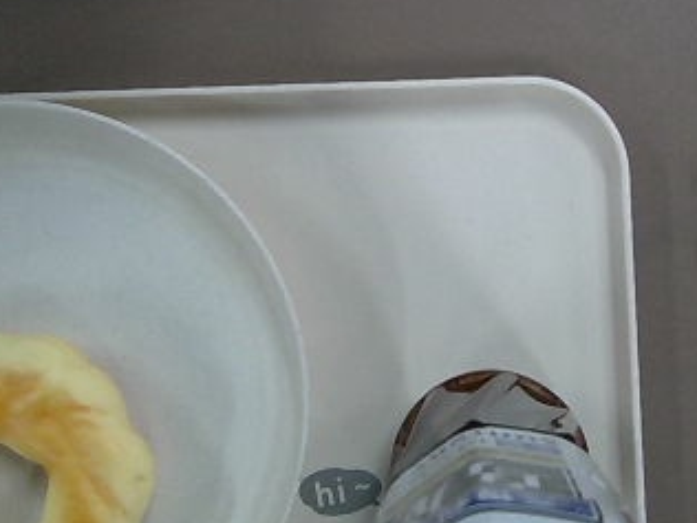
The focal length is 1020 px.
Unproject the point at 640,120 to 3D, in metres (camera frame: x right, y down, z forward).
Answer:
(0.104, -0.050, 0.353)

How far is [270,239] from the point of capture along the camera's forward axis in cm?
36.3

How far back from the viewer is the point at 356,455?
0.361m

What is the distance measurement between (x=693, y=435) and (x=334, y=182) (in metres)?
0.155

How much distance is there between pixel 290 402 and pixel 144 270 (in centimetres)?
6.9

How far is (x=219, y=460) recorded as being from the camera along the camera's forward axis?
0.361 metres

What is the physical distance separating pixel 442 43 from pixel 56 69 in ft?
0.451

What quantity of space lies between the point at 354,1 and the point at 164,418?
0.161 meters

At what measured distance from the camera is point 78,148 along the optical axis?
355 mm

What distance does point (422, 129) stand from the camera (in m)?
0.358

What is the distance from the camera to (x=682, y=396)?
0.352 meters

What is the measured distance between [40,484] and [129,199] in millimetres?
102

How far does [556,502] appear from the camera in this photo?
0.220 m

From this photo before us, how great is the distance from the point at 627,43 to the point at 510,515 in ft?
0.669

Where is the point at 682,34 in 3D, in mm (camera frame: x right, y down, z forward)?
(119, -81, 352)

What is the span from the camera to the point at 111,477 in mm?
337

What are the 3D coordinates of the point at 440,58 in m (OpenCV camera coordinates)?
(0.033, -0.072, 0.359)

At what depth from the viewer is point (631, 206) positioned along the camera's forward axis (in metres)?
0.354
